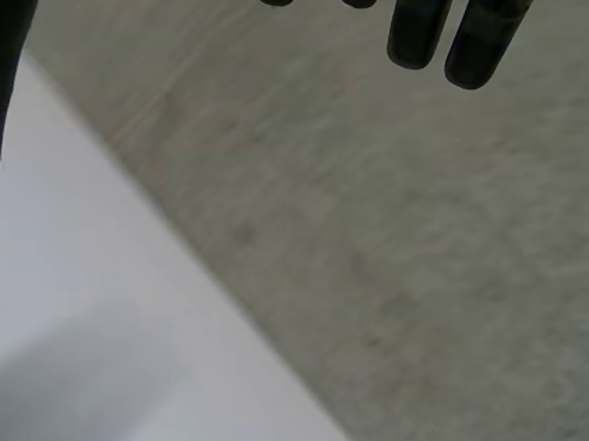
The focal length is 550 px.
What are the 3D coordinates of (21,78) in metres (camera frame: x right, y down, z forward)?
(-0.372, -0.193, 0.715)

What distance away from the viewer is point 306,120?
652 millimetres

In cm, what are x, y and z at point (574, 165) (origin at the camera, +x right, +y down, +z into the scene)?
(29.5, -5.9, 60.2)

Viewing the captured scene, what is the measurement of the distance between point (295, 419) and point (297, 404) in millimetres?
32

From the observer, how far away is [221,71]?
2.177 ft

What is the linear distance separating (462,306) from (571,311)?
0.368 feet

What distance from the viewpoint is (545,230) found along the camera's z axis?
61.8 centimetres

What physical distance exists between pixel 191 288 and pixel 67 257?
7.19 inches

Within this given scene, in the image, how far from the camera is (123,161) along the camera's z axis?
706 millimetres

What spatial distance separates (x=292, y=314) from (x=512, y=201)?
287mm

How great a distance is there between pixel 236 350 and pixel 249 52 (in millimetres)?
360

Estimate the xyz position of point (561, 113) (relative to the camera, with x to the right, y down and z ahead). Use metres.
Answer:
(0.281, -0.113, 0.597)

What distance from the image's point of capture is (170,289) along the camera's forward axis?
0.649 meters

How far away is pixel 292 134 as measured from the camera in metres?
0.658

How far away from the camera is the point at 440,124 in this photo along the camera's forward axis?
62.4cm

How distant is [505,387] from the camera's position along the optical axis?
65.3 centimetres

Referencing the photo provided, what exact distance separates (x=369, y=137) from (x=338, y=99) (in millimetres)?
56

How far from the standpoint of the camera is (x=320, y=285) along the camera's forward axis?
26.75 inches
